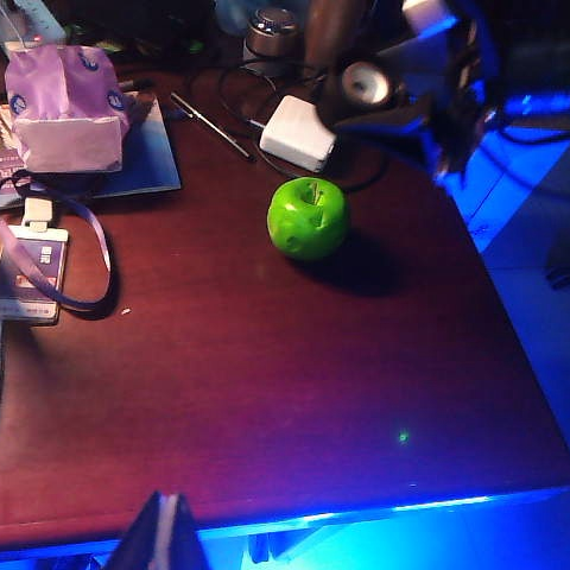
1. I'm curious how wide the apple seen at (308,214) is. I need it in cm. A rough figure will do.
Around 8 centimeters.
2. Which is nearer in depth, the apple seen at (308,214) or the white charger seen at (295,135)?
The apple.
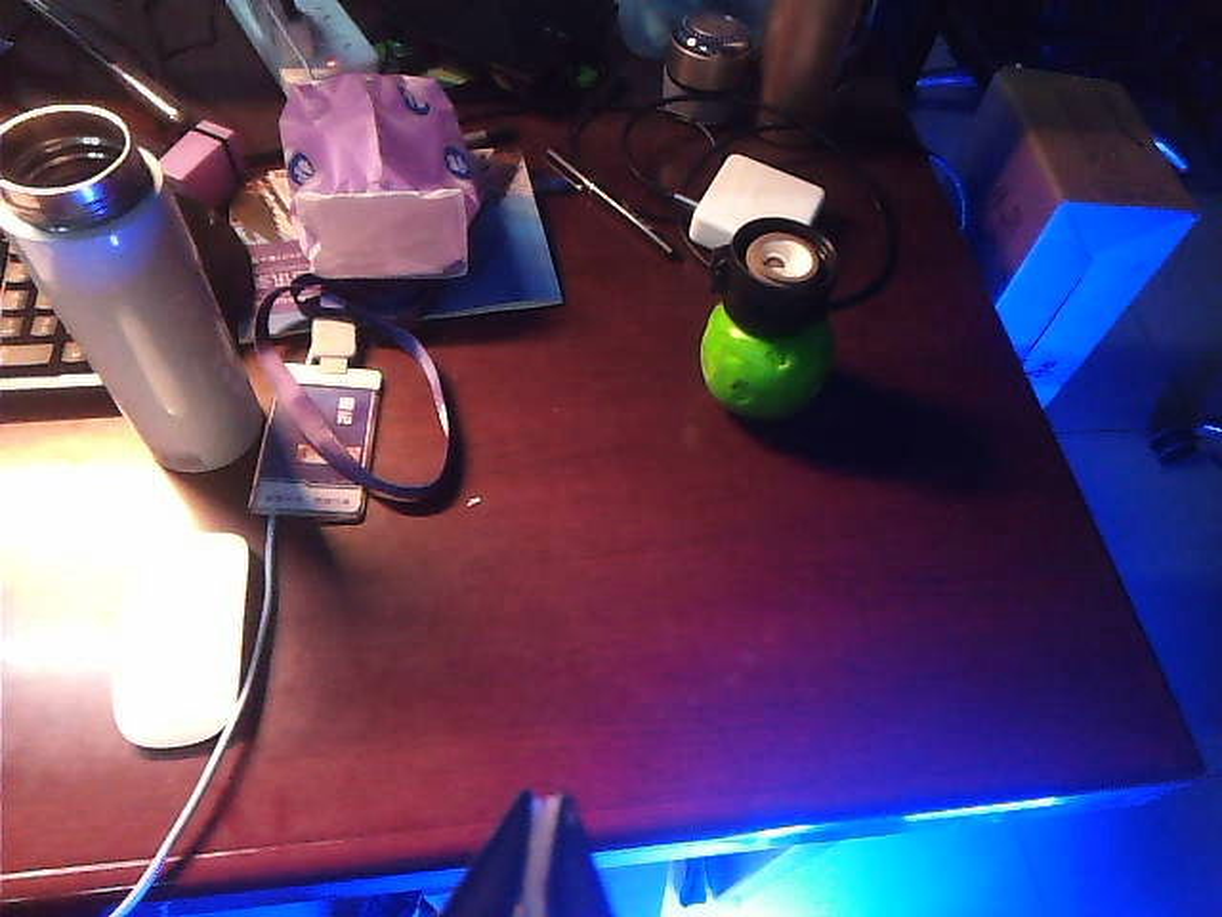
3. I'm curious how wide the white mouse seen at (180,619) is. I need it in cm. A rough figure will do.
Around 6 centimeters.
4. Which is nearer in depth, the white bottle seen at (90,218) or the white charger block seen at (749,190)?
The white bottle.
